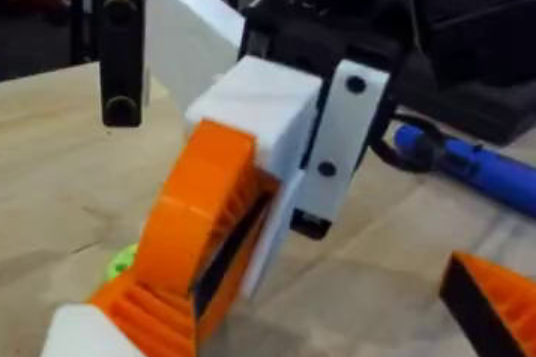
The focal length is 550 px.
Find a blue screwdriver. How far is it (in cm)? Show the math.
Position in the image: (524, 188)
Endpoints: (491, 197), (507, 158)
Apparent span = √((507 - 491)² + (197 - 158)²) = 42 px
Actual span ≈ 4.4 cm
Distance from the camera = focal length × actual span / apparent span = 550 × 4.4 / 42 = 57.6 cm
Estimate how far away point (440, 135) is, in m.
0.630
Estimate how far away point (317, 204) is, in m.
0.238
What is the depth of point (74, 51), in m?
2.772
